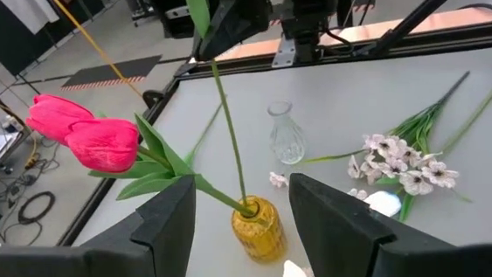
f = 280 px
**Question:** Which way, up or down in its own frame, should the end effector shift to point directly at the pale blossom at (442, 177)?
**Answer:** down

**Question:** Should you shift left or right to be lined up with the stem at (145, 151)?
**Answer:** left

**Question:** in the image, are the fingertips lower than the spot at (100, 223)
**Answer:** nope

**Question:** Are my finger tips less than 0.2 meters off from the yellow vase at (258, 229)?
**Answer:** nope

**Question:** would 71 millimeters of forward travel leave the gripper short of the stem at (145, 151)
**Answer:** yep

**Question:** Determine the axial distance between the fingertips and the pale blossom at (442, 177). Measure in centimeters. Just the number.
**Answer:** 21.2

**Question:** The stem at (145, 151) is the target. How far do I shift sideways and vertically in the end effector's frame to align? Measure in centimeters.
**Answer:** left 7.0, down 3.7

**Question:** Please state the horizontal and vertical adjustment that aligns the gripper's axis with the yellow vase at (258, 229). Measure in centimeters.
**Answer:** right 4.1, down 15.8

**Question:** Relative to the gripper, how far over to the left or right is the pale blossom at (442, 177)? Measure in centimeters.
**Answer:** right 26.9

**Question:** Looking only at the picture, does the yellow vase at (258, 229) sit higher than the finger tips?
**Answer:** nope

